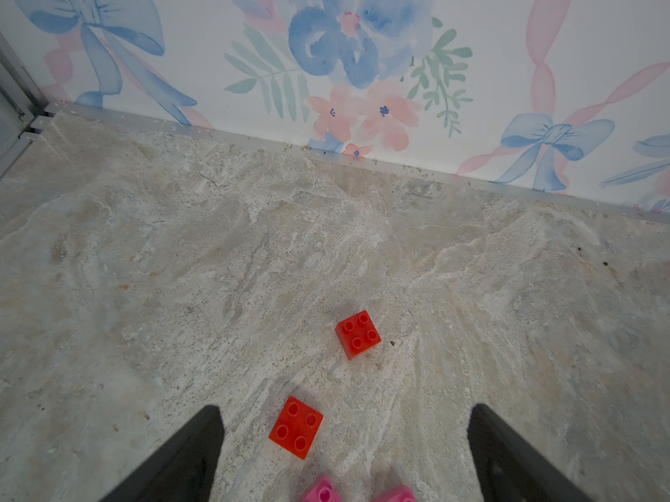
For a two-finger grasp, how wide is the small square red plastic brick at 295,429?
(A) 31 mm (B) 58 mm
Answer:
A
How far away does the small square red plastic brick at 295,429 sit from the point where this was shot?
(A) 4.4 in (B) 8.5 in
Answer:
B
